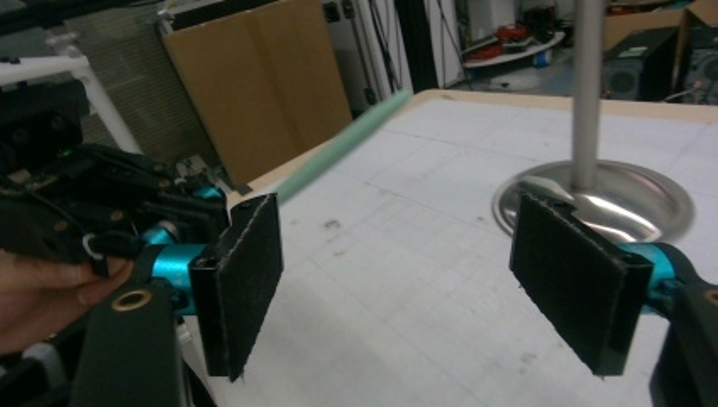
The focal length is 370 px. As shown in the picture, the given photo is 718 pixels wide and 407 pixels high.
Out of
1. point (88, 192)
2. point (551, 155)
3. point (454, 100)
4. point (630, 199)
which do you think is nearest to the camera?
point (88, 192)

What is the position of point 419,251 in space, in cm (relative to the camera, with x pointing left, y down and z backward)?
(-5.4, 4.4, -32.9)

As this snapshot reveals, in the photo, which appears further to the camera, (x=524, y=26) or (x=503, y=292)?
(x=524, y=26)

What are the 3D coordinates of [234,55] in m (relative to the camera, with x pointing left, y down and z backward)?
(0.598, -0.711, -1.766)

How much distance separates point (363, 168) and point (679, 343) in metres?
0.453

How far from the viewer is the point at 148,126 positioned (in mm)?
2279

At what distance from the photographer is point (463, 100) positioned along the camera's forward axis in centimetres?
67.7

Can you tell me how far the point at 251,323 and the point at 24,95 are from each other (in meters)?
0.190

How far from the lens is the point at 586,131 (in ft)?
0.927

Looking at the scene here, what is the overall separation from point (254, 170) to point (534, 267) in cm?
200.2

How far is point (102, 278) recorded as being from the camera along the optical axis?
192 mm

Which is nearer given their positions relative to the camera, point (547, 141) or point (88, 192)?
point (88, 192)

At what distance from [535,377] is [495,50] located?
3.184 m

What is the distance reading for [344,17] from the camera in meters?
2.211

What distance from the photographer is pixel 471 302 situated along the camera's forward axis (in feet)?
0.872

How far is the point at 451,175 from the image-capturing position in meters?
0.426

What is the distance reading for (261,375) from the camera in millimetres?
262

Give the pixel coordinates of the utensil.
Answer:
(346,139)
